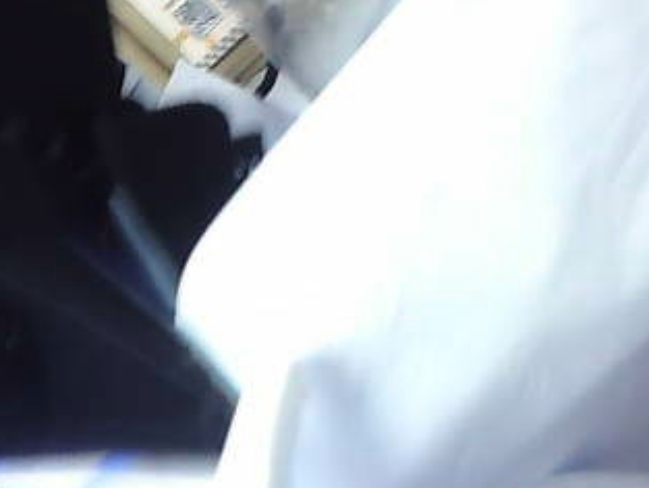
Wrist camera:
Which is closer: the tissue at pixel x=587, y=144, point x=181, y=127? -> tissue at pixel x=587, y=144
